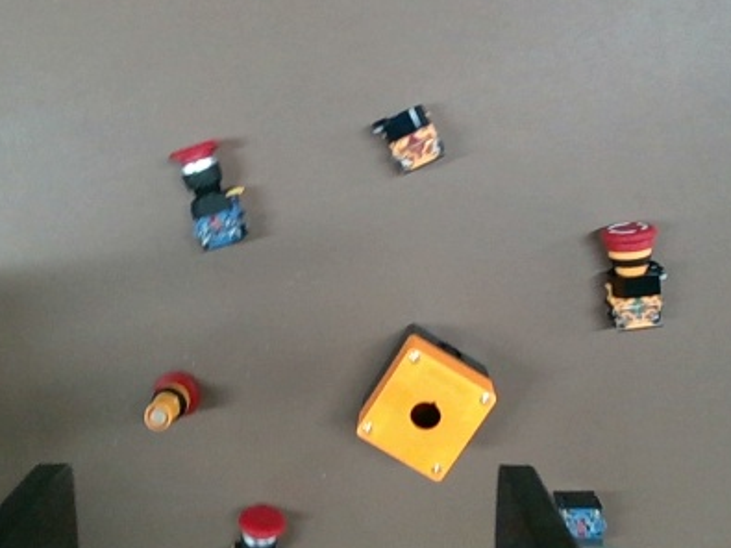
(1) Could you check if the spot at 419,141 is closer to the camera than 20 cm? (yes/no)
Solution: No
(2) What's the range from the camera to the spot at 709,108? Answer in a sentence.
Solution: Looking through the camera, the spot at 709,108 is about 51.4 cm away.
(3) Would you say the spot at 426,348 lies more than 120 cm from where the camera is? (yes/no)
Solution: No
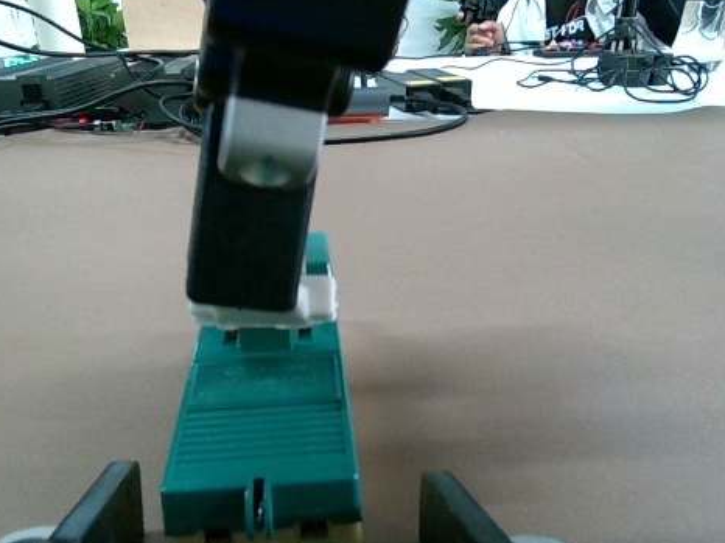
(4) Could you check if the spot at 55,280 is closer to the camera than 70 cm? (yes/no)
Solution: Yes
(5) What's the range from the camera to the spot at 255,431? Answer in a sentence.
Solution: Looking through the camera, the spot at 255,431 is about 14.0 cm away.
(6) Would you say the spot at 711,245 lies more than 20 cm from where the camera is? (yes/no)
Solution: Yes
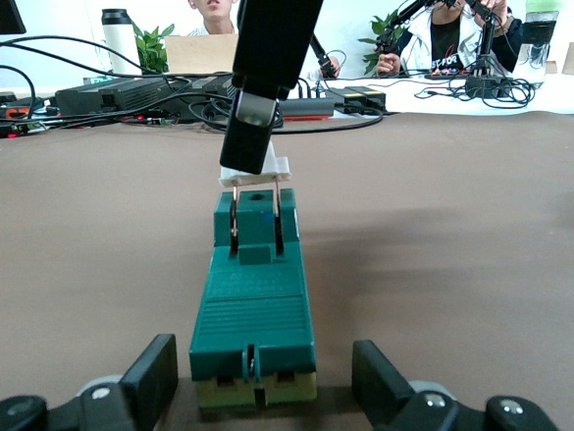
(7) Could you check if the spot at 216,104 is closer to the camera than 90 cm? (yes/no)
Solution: Yes
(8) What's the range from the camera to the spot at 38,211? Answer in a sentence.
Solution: Looking through the camera, the spot at 38,211 is about 32.0 cm away.
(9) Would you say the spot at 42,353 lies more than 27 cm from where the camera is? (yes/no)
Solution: No
